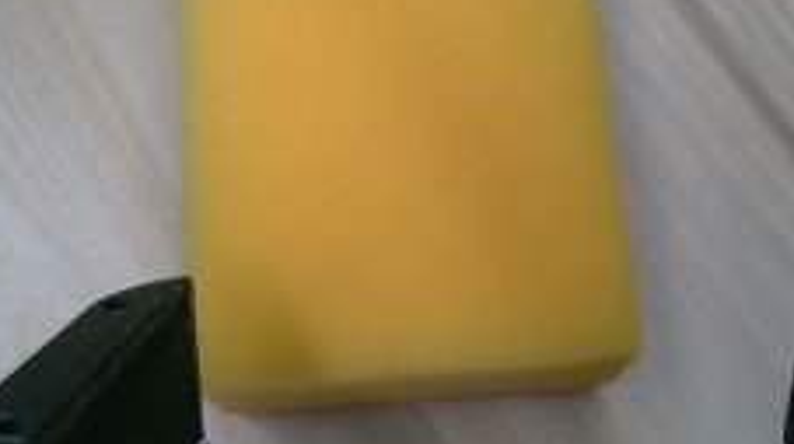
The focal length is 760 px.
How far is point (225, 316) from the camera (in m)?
0.116
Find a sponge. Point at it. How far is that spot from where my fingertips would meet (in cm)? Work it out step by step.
Where the fingertips would meet: at (478, 306), depth ≈ 11.2 cm
Sponge: at (407, 120), depth ≈ 12.1 cm
Forward = object depth - fingertip depth = 12.1 - 11.2 = 0.9 cm
Right of the fingertips ≈ -1.1 cm
Down from the fingertips ≈ -2.9 cm
Total distance = √(forward² + right² + down²) = √(0.9² + (-1.1)² + (-2.9)²) = 3.2 cm
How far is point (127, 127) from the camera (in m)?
0.152
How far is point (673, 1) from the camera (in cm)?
15.8
